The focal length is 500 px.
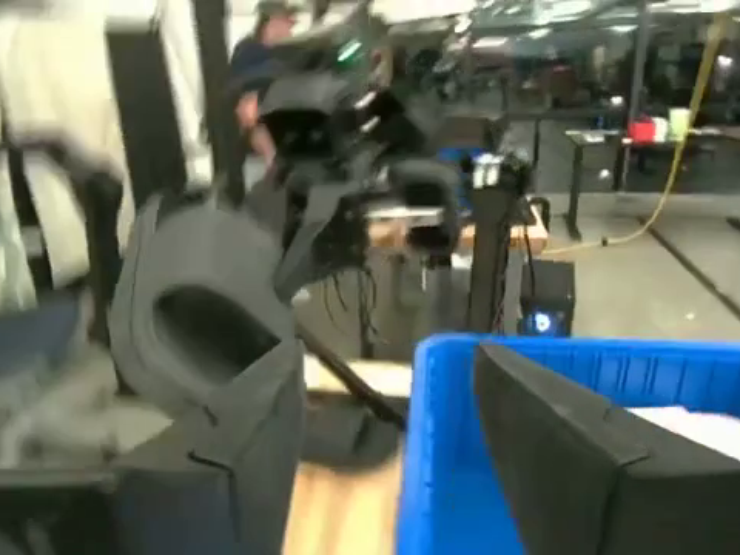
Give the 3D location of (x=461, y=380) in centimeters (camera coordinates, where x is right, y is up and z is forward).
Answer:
(11.4, -12.8, 63.2)

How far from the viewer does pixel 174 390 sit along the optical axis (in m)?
0.221

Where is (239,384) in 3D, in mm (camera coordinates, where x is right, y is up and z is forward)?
(-21, -17, 81)

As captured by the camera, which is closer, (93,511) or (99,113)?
(93,511)

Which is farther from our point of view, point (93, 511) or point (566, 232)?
point (566, 232)

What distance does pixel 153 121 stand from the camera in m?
3.203

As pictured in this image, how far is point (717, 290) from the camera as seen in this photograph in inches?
123.73

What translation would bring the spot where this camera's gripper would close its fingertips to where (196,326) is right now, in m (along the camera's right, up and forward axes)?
(-0.091, -0.006, 0.132)

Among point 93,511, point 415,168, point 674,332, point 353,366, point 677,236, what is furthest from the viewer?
point 677,236

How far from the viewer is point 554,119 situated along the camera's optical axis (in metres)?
4.517

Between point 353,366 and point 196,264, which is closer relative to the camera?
point 196,264

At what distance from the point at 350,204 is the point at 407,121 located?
0.446ft

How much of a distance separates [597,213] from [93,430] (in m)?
4.293

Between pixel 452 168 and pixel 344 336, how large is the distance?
5.721ft

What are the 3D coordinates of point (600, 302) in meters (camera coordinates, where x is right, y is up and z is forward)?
(1.393, -0.153, 3.075)

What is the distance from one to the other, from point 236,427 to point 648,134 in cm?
459.9

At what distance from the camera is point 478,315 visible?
0.691 metres

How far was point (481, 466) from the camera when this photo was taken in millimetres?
665

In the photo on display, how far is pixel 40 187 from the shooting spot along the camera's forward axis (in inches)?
100.65

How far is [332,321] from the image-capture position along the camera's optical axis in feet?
6.775

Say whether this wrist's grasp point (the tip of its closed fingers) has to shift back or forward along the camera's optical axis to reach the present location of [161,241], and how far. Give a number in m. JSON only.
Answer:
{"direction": "forward", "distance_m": 0.148}

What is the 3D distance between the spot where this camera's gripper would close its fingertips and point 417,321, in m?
2.432

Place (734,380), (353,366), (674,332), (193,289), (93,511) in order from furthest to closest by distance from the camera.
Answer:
1. (674,332)
2. (353,366)
3. (734,380)
4. (193,289)
5. (93,511)

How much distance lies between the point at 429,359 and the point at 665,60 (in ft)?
15.184

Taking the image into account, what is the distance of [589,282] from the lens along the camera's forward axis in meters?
3.342

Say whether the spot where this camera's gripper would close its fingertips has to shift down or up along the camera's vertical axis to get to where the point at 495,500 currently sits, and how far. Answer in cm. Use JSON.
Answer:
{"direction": "down", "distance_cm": 25.3}

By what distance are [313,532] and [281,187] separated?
478 mm
